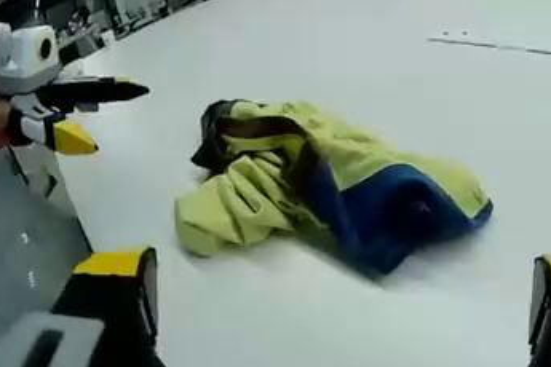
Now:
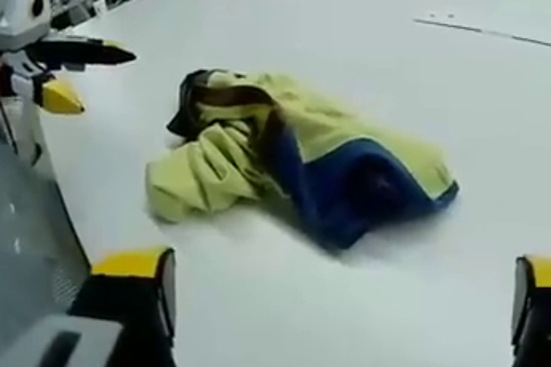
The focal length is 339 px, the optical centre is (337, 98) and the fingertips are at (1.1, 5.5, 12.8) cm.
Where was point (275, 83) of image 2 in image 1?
[298, 111]
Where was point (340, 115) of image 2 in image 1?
[368, 140]
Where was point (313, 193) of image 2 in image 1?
[353, 221]
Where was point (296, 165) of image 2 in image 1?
[333, 194]
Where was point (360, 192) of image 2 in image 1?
[402, 218]
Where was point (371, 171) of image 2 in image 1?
[412, 197]
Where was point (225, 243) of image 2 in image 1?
[262, 274]
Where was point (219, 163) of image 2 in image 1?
[252, 196]
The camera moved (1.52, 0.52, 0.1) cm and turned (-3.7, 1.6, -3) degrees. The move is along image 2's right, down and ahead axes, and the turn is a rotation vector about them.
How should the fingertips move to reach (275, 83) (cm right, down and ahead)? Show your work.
Same point in image 1: (298, 111)
Lens distortion: too large to triangulate
Estimated depth ~ 36.6 cm
Right of the camera = (x - centre x) * depth / focal length = (275 - 337) * 36.6 / 339 = -6.7 cm
Down from the camera = (y - centre y) * depth / focal length = (83 - 98) * 36.6 / 339 = -1.6 cm
From the fingertips = (right, down, depth) - fingertips = (-6.7, -1.6, 36.6) - (1.1, 5.5, 12.8) = (-7.8, -7.1, 23.8) cm
If I closed now, would that point be between the fingertips? no
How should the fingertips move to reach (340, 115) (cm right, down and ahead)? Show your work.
Same point in image 1: (368, 140)
Lens distortion: small
Corrected for the turn = (368, 140) rotated by (3.7, -1.6, 3) degrees = (357, 119)
Parallax in x = 357 - 340 = 17 px
Pixels from centre = 357 - 337 = 20 px
Depth = (focal length * move right - pixels from centre * move ahead) / parallax = (339 * 1.52 - 20 * 0.1) / 17 = (515.28 - 2) / 17 = 513.28 / 17 = 30.2 cm
Right of the camera = (x - centre x) * depth / focal length = (340 - 337) * 30.2 / 339 = 0.3 cm
Down from the camera = (y - centre y) * depth / focal length = (115 - 98) * 30.2 / 339 = 1.5 cm
From the fingertips = (right, down, depth) - fingertips = (0.3, 1.5, 30.2) - (1.1, 5.5, 12.8) = (-0.8, -4.0, 17.4) cm
If I closed now, would that point be between the fingertips? no
